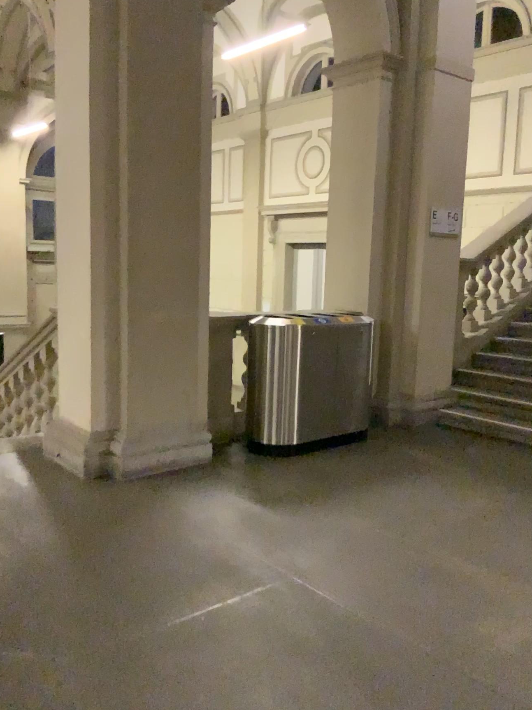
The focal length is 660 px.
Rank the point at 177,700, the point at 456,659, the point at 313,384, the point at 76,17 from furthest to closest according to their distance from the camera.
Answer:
the point at 313,384, the point at 76,17, the point at 456,659, the point at 177,700

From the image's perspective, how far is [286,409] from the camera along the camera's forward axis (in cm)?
475

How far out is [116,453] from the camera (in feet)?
14.1

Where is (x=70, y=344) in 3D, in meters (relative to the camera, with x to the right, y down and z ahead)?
(-1.30, -0.07, 4.37)

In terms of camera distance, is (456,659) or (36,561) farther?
(36,561)

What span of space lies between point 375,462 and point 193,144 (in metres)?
2.59

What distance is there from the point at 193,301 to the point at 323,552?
1.98m

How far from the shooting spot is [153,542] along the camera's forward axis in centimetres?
335

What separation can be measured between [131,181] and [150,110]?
0.47 meters

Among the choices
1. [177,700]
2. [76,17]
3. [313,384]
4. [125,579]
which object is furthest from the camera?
[313,384]

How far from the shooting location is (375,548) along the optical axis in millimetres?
3353

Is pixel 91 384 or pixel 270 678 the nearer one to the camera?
pixel 270 678

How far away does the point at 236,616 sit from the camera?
2666mm

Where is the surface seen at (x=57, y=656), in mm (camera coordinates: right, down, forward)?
(-739, 1070, 2357)

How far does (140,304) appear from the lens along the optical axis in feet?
13.9

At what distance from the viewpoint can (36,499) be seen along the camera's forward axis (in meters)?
3.91

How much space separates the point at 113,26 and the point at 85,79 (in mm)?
359

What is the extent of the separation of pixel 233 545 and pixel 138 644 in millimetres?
953

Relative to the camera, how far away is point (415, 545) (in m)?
3.41

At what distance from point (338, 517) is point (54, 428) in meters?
2.12

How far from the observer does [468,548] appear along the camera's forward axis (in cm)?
340

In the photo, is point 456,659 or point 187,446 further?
point 187,446

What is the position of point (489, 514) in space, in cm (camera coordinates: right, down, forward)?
(131, 94, 388)
